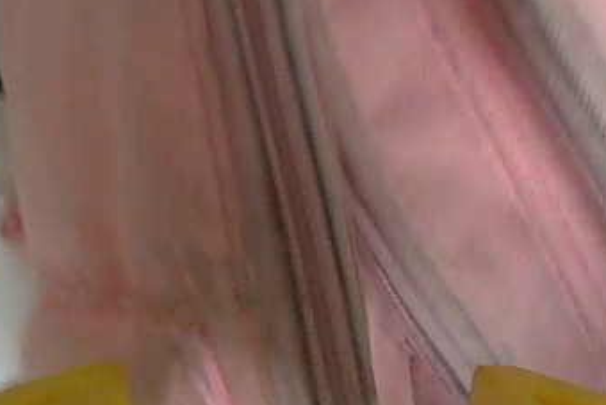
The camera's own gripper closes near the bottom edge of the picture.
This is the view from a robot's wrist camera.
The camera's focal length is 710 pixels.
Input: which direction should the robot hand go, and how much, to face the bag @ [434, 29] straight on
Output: 2.8 cm to the right; 3.0 cm up
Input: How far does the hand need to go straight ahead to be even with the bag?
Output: 6.7 cm
